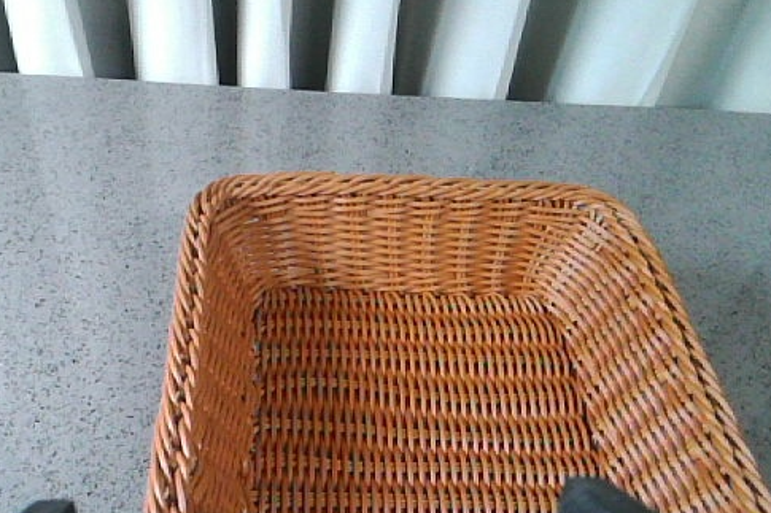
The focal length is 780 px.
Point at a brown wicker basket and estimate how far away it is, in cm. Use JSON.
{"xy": [406, 351], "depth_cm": 41.8}
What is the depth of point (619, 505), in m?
0.102
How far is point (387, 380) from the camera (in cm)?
40.4
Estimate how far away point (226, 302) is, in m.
0.397
